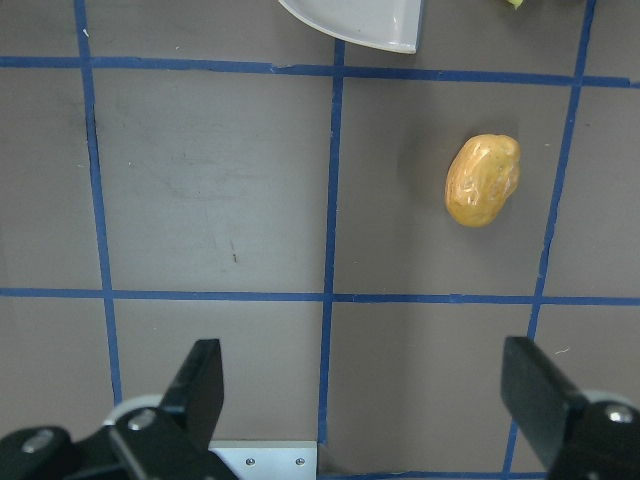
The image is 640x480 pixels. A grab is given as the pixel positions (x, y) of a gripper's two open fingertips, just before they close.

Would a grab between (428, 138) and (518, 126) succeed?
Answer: No

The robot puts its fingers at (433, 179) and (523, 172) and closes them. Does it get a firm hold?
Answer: Yes

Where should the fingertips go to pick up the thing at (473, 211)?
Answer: [[445, 156], [510, 199]]

